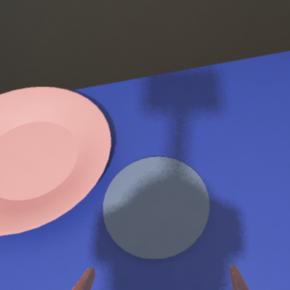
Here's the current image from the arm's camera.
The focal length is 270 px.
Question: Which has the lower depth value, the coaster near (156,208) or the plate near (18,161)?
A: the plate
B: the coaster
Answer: B

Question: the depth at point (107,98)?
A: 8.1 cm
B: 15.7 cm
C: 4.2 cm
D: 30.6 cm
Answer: D

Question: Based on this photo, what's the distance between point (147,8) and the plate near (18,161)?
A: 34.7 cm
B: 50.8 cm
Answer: B

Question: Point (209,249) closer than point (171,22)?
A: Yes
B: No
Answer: A

